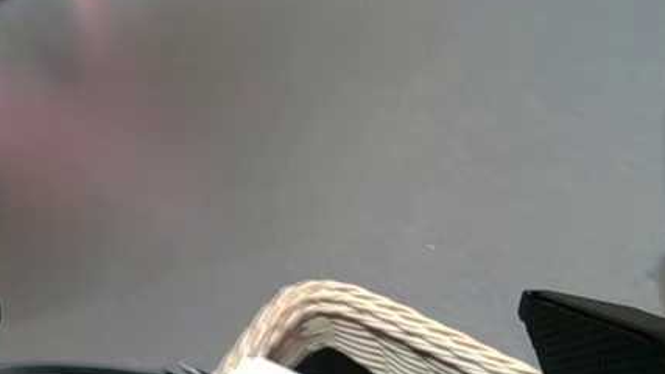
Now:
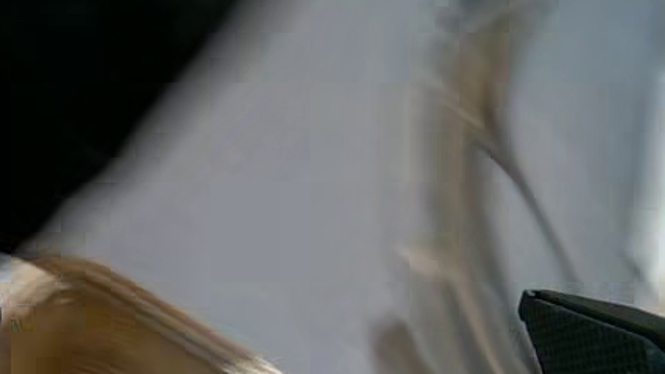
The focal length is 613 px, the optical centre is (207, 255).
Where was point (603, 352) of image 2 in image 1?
on the gripper
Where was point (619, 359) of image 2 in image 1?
on the gripper
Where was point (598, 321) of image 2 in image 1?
on the gripper
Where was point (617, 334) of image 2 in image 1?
on the gripper
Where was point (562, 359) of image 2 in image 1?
on the gripper
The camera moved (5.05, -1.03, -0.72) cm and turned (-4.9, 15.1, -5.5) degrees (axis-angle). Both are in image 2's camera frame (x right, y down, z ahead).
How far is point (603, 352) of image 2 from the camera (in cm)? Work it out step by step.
In image 1: it moves with the camera, so can't triangulate
Depth by eye ≈ 8.4 cm
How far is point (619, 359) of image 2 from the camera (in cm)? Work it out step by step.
In image 1: it moves with the camera, so can't triangulate
Depth by eye ≈ 8.1 cm
